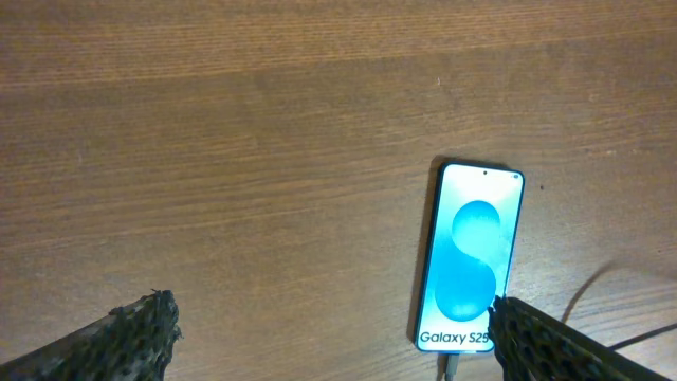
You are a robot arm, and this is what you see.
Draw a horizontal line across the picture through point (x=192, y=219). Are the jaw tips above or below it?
In the picture, the jaw tips are below point (x=192, y=219).
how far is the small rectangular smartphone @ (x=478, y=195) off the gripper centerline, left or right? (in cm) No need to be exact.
It comes to 11 centimetres right.
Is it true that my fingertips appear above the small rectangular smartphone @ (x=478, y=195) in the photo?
No.
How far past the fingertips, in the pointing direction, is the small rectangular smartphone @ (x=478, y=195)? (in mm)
Close to 179 millimetres.
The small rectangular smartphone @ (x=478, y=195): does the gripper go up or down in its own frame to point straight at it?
It's down in the gripper's frame.
